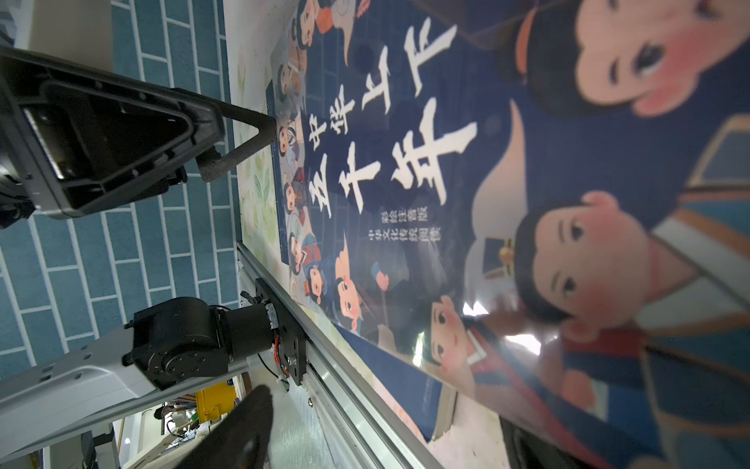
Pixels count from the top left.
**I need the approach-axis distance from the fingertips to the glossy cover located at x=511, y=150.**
0.5 cm from the fingertips.

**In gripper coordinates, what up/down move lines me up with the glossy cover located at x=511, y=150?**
It's 7.8 cm up in the gripper's frame.

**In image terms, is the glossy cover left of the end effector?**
No.

